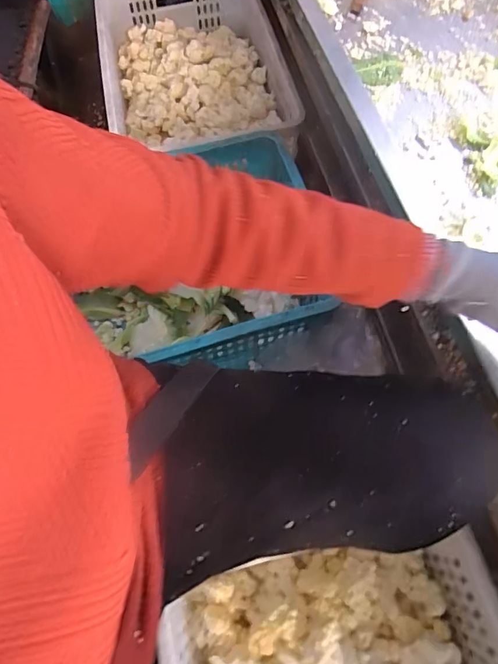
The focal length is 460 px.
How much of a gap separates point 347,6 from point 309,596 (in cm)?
89.7

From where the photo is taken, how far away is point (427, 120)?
2.098 ft

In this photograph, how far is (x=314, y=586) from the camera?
2.048 feet

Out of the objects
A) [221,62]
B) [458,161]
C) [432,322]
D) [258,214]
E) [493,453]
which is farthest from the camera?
[221,62]

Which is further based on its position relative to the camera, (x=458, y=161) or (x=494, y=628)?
(x=458, y=161)

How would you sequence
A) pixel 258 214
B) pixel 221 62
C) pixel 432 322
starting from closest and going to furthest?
pixel 258 214 → pixel 432 322 → pixel 221 62

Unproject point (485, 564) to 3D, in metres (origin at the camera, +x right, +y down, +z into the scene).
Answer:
(0.260, 0.252, 0.563)

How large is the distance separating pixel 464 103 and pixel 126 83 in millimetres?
731

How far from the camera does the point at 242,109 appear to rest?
934 mm

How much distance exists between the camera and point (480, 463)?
40.3cm

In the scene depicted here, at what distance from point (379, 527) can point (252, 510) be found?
4.26 inches

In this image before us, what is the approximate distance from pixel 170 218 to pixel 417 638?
615 millimetres

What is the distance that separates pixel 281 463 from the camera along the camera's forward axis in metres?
0.427

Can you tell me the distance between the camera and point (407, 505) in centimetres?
40.8

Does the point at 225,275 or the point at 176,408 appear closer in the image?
the point at 225,275

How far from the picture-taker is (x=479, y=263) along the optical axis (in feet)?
1.128

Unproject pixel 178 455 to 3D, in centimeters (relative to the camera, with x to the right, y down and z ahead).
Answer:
(-6.5, 10.8, 42.9)

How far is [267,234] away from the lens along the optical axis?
0.363 metres

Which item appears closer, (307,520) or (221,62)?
(307,520)

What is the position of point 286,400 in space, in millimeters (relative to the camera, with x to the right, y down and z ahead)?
(33, 61, 439)

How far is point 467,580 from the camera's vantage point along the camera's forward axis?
0.574 meters

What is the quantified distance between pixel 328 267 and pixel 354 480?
18.2 centimetres

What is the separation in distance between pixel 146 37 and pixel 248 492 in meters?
1.102
